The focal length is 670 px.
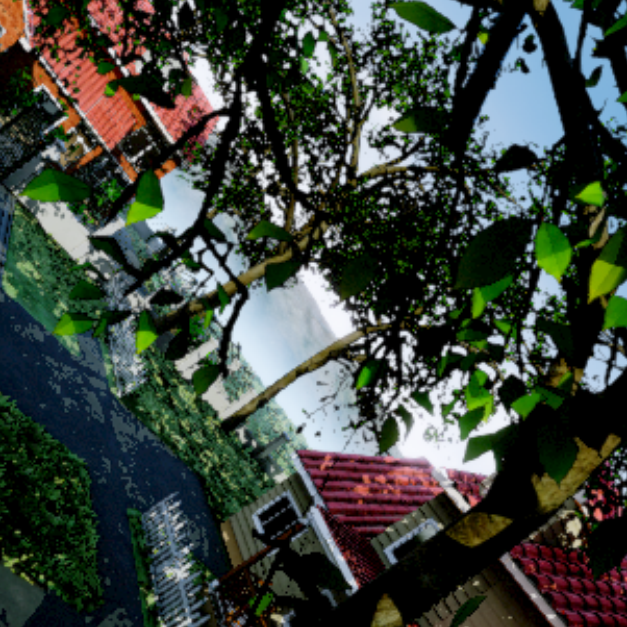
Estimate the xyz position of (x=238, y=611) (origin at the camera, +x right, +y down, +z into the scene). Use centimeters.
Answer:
(-163, 643, 1344)

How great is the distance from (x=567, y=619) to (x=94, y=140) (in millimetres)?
33591

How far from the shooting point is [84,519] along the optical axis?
1231 centimetres

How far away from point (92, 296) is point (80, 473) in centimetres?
1220

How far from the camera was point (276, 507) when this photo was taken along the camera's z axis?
1960 cm

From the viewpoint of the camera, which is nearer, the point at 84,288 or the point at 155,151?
the point at 84,288

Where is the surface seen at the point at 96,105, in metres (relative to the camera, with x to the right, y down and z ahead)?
(-11.13, -10.22, 37.34)

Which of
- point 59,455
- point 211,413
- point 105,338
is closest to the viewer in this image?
point 59,455

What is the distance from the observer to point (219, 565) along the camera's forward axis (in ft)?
56.6

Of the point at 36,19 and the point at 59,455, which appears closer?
the point at 59,455

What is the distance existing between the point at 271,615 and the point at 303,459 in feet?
17.8

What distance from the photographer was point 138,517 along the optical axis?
1476 cm

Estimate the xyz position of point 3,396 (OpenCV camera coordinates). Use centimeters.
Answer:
(-599, 169, 1290)

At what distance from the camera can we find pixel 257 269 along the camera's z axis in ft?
95.0

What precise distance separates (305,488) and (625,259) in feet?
61.5

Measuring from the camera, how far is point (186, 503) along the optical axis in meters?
18.5

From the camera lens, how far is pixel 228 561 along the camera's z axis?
742 inches

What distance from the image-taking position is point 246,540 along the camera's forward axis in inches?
747

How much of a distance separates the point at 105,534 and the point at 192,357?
18180 millimetres

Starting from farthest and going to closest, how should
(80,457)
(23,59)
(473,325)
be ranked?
1. (23,59)
2. (80,457)
3. (473,325)

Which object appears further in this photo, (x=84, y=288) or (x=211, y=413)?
(x=211, y=413)

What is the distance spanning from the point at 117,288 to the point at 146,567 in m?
15.8

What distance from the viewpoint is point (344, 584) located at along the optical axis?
56.7 inches
